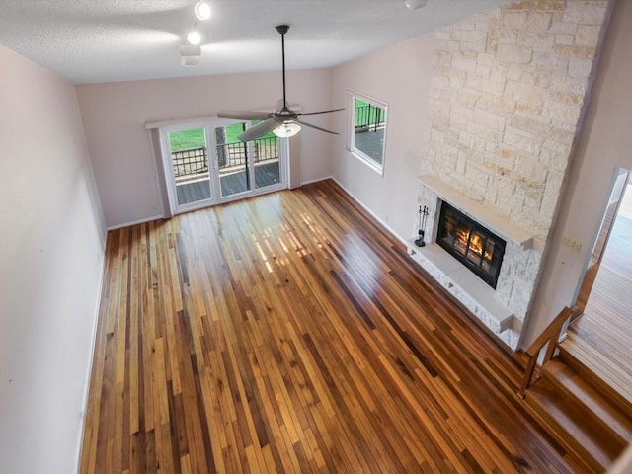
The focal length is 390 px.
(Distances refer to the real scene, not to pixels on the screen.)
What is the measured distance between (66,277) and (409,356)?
11.7ft

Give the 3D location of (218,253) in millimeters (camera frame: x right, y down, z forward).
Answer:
(-1482, 248, 5957)

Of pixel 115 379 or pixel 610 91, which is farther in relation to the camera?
pixel 115 379

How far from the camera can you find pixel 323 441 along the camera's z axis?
3459mm

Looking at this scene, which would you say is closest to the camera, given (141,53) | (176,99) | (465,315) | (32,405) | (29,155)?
(32,405)

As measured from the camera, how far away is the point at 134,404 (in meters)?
3.78

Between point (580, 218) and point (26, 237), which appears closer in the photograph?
point (26, 237)

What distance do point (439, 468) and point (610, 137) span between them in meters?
3.02

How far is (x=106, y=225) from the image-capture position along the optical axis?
21.3 feet

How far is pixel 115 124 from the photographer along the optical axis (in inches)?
233

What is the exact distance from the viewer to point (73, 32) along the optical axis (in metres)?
2.86

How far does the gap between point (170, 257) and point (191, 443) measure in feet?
10.1

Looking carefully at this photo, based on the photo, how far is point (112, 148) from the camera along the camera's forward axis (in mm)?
6043

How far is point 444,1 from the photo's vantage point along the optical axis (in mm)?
3408

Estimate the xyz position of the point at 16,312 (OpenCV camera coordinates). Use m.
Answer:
(-1.96, 0.49, 2.56)

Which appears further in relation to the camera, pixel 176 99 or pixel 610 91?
pixel 176 99

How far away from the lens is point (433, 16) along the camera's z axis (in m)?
3.88

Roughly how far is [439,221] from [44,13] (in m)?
4.59

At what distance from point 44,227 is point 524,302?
464 centimetres

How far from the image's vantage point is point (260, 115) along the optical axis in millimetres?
3666

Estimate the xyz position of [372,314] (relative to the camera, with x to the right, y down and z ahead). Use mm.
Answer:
(701, 957, 4824)

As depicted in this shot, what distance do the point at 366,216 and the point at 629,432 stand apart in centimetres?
455

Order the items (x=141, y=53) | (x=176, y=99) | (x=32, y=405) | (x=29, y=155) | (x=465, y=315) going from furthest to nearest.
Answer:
(x=176, y=99) > (x=465, y=315) > (x=141, y=53) > (x=29, y=155) > (x=32, y=405)
